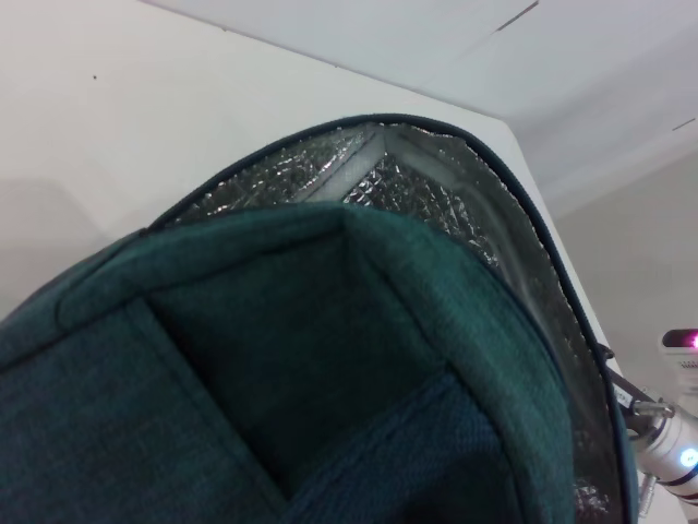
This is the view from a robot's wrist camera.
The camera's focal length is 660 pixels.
[request] What's the camera depth reading for the spot at pixel x=121, y=189? Spell it out.
[reply] thirty-five centimetres
[request] I want to know how far the spot at pixel x=132, y=211 is from the camera. Spell it out.
[reply] thirty-five centimetres
[request] Depth ordering question: the spot at pixel x=654, y=96 in front of the spot at pixel x=303, y=56 relative to the camera?
[reply] no
[request] Depth reading at the spot at pixel x=579, y=153? Spell it out.
[reply] one hundred sixteen centimetres
[request] Give an estimate of the distance between the spot at pixel x=121, y=189 and the spot at pixel x=154, y=207. Spell it out.
[reply] two centimetres
[request] How far away from the viewer does the spot at pixel x=74, y=243 sit? Spell it out.
[reply] thirty-one centimetres
[request] Report the depth value at the spot at pixel x=154, y=207. Spell it out.
[reply] thirty-six centimetres
